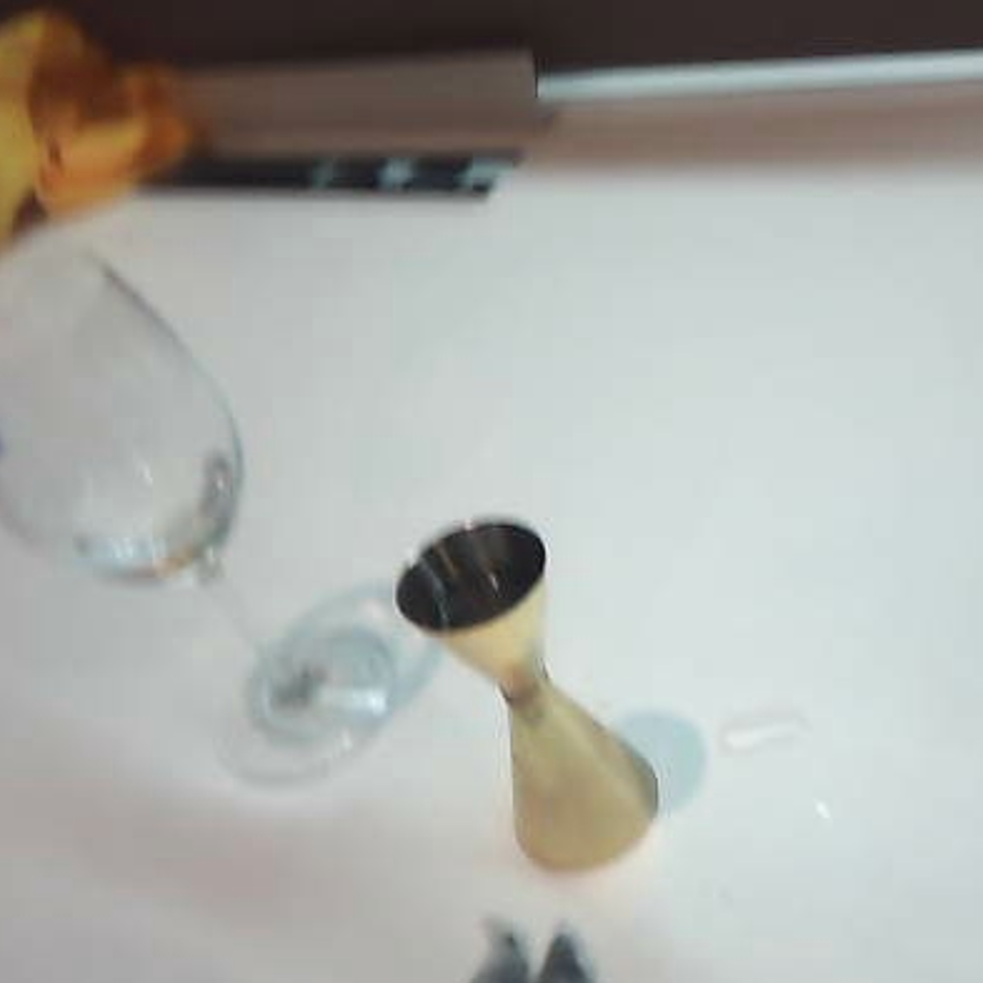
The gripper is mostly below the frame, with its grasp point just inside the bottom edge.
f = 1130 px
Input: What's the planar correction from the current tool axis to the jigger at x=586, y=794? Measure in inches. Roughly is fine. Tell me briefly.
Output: Go 1 in left and 7 in down.
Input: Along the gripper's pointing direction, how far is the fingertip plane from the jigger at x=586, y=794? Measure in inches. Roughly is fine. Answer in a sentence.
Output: The gripper's remaining advance to be level with the jigger at x=586, y=794 is 8 in.
